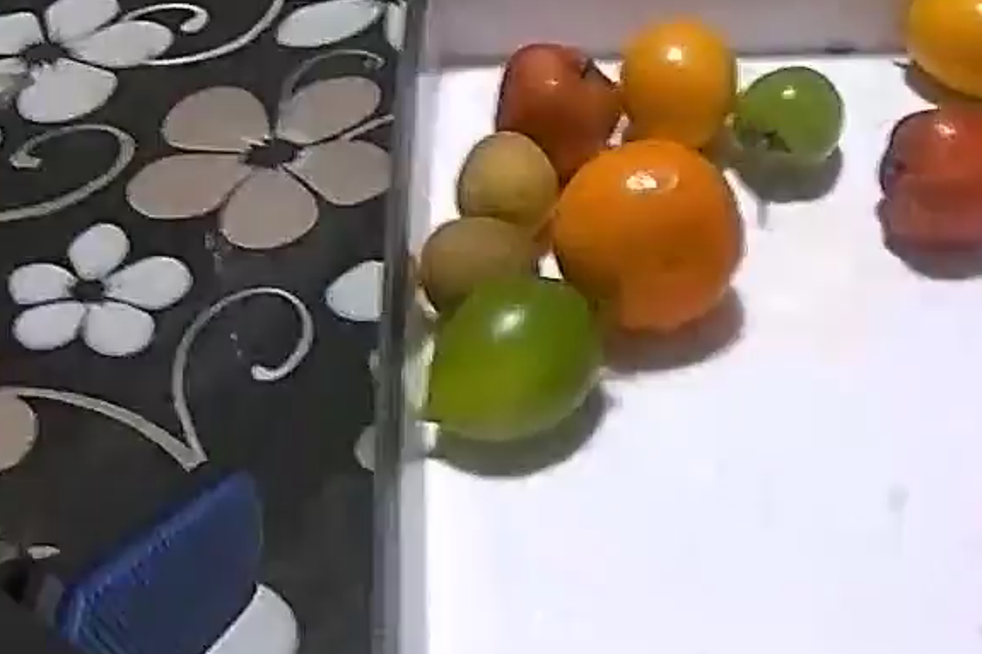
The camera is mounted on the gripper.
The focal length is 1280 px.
A gripper closing on the orange located at (641, 222) needs an opening of about 4 cm.
In the real scene, the orange located at (641, 222) and the shallow white tray located at (764, 600) are separated by 8 cm, point to point.
